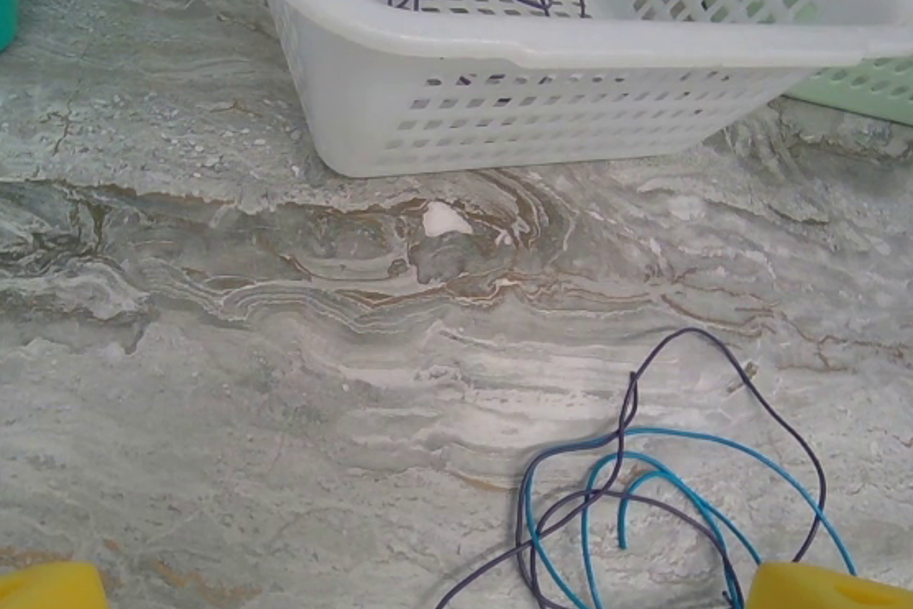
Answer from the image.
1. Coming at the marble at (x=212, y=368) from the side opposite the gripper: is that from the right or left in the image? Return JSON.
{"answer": "left"}
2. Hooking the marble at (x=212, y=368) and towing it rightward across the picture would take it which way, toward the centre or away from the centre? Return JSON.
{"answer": "toward the centre"}
